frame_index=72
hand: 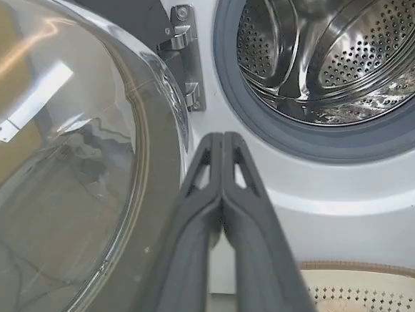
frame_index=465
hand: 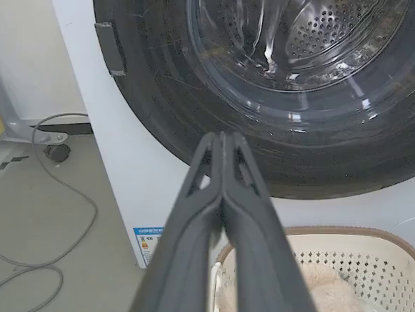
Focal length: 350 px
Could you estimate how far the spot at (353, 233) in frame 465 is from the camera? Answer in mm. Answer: 546
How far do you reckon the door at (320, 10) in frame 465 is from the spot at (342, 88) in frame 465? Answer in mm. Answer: 112
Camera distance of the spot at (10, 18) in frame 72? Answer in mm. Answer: 205
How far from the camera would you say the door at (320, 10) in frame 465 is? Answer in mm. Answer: 419
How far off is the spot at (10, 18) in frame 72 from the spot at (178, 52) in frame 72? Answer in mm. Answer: 206
